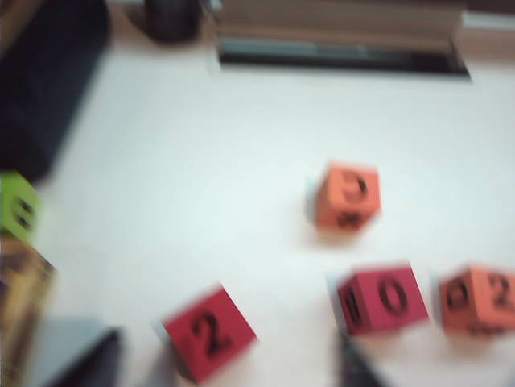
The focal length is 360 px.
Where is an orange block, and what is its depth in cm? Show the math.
Pixel: (348, 197)
Endpoints: (345, 229), (352, 165)
Size in the image = √((352 - 345)² + (229 - 165)²) = 64 px
Actual size ≈ 6.4 cm
Depth = focal length × actual size / size in the image = 360 × 6.4 / 64 = 36.0 cm
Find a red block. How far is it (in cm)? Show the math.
Pixel: (210, 332)
Endpoints: (179, 353), (241, 314)
Size in the image = √((241 - 179)² + (353 - 314)²) = 73 px
Actual size ≈ 5.0 cm
Depth = focal length × actual size / size in the image = 360 × 5.0 / 73 = 24.7 cm
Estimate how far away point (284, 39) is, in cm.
54.0
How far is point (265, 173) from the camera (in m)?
0.407
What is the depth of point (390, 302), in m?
0.295
